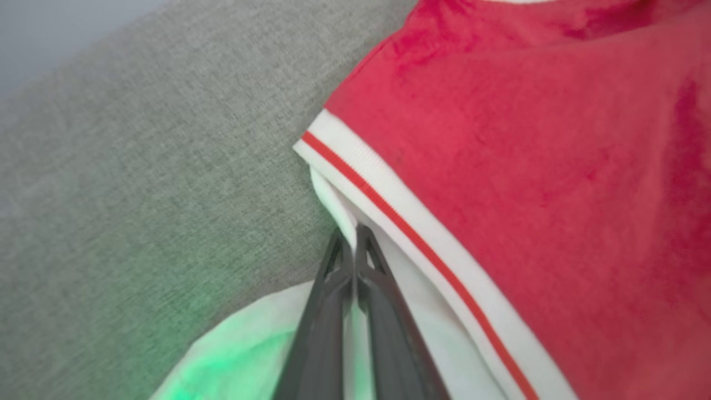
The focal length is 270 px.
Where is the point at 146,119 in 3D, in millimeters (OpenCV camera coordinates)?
(-79, -28, 102)

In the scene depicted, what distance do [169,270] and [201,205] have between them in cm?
2.5

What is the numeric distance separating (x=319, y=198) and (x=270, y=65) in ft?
0.201

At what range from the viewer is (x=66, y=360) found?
82mm

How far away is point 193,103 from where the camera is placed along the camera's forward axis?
0.349ft

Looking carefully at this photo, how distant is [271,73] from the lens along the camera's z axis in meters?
0.114

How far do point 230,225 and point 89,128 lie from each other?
0.065 m

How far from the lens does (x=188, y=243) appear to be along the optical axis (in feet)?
0.319

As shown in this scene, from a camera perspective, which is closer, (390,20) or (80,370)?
(80,370)

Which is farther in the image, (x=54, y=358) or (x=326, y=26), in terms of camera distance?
(x=326, y=26)

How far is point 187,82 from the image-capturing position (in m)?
0.108

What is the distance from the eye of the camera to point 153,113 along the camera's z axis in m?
0.103

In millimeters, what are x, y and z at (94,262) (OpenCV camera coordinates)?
(-89, 24, 91)

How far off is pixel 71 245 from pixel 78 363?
3.9cm

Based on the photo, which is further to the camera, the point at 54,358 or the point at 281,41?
the point at 281,41

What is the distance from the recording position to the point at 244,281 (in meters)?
0.097

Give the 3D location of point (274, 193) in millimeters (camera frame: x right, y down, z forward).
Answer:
(-30, 0, 103)

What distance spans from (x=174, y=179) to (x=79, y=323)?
0.056 metres

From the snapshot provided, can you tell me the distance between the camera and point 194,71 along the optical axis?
0.109 metres

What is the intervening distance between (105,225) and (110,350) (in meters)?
0.042

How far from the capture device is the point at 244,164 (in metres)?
0.103
